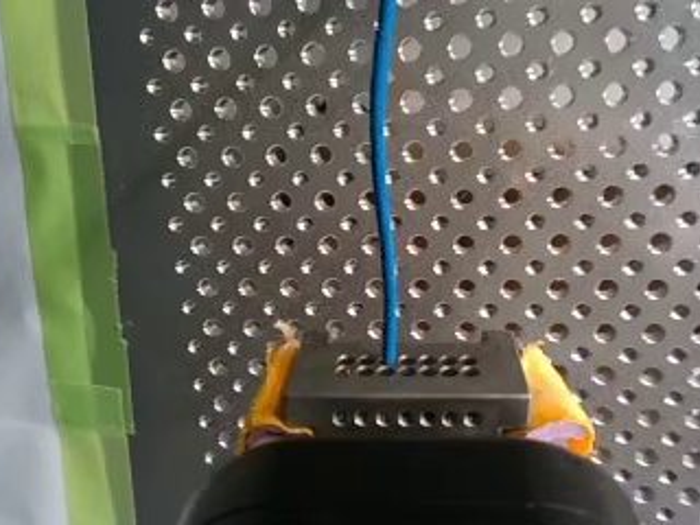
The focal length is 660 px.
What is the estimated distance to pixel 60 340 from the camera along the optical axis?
33.7 cm

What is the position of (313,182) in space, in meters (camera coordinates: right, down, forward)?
(-0.016, -0.035, 0.289)

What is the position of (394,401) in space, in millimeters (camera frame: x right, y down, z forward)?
(8, 24, 112)

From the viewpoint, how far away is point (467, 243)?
28.7 cm

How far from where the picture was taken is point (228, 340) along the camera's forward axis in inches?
12.53

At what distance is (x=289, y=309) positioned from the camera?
308 mm

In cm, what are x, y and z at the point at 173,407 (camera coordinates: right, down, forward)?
(-8.8, 7.3, 33.5)

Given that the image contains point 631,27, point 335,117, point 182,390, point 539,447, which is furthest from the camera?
point 182,390

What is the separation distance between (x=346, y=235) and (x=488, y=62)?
0.09 metres

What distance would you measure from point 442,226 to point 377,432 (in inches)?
7.14

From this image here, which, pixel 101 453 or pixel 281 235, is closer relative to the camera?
pixel 281 235

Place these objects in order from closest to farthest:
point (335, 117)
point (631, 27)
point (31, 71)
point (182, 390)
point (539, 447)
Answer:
1. point (539, 447)
2. point (631, 27)
3. point (335, 117)
4. point (31, 71)
5. point (182, 390)

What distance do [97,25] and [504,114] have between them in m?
0.17

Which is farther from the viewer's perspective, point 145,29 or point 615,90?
point 145,29

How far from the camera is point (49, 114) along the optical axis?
1.001 feet

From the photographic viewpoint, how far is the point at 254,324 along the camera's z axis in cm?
31.6

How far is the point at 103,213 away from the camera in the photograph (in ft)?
1.03

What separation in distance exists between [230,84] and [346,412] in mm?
205

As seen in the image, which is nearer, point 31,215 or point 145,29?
point 145,29

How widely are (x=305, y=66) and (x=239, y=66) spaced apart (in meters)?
0.03

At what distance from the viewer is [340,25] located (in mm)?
269

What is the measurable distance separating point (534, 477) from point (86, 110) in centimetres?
27.8

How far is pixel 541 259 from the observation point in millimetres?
278
